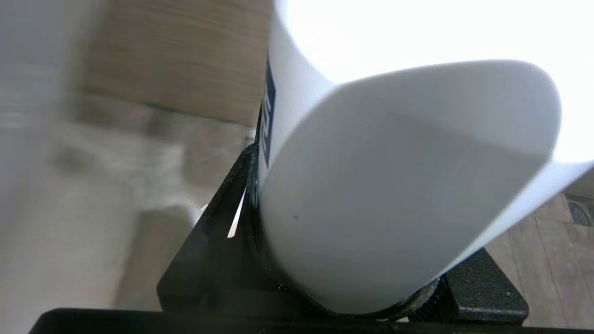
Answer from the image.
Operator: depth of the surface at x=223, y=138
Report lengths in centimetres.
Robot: 53.9 cm.
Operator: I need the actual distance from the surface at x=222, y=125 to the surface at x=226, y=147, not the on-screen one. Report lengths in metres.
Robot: 0.042 m.
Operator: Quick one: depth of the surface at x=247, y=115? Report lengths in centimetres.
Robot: 53.4 cm.
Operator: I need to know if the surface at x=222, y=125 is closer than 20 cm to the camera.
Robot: No.
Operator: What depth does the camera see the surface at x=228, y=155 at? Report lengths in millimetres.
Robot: 535 mm.
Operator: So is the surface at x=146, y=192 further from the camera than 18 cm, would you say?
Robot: Yes.
